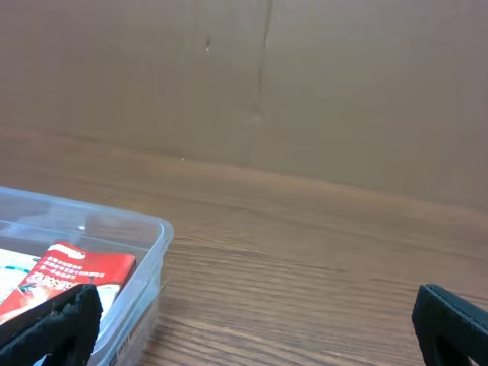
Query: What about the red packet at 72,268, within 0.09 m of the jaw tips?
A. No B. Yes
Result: A. No
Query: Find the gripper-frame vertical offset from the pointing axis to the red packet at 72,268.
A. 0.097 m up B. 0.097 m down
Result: B. 0.097 m down
